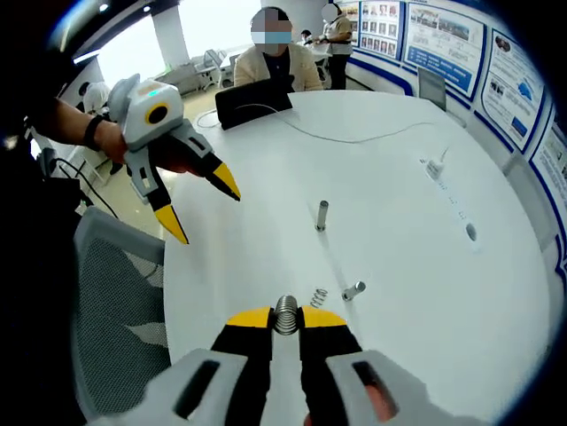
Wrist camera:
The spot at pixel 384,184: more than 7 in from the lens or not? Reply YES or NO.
YES

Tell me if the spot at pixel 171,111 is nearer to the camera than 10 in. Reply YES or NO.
YES

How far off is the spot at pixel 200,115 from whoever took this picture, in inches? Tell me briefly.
Estimated at 22.2 in.

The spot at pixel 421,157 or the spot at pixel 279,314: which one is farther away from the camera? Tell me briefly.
It's the spot at pixel 421,157.

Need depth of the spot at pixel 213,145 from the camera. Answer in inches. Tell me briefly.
It's about 17.0 in away.

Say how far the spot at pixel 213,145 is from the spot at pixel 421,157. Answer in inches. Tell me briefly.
Somewhere around 21.3 in.

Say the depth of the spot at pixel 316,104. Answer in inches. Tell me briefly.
Its depth is about 20.9 in.

